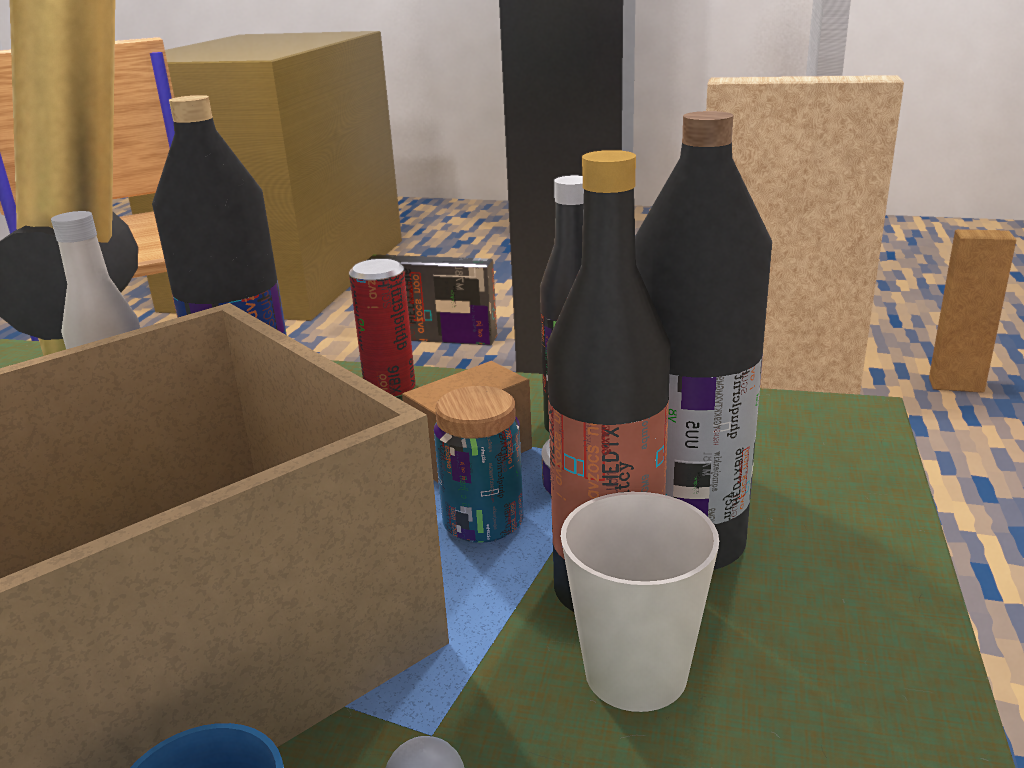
[request] Which of the bottle at x=709, y=323 and the jar at x=479, y=463 is at the greater distance from the camera? Tell me briefly.
[reply] The jar is deeper.
[request] Which of the spot at x=356, y=295 and the spot at x=285, y=97 is at the greater distance from the camera? Tell me briefly.
[reply] The spot at x=285, y=97 is deeper.
[request] Which of the spot at x=342, y=502 and the can at x=383, y=325 is at the greater distance from the camera? Tell me briefly.
[reply] The can at x=383, y=325 is deeper.
[request] Which of the spot at x=36, y=473 and the spot at x=337, y=490 is at the greater distance from the camera? Tell me briefly.
[reply] The spot at x=36, y=473 is deeper.
[request] Which of the spot at x=25, y=356 and the spot at x=505, y=187 is at the greater distance from the camera? Tell me briefly.
[reply] The spot at x=505, y=187 is deeper.
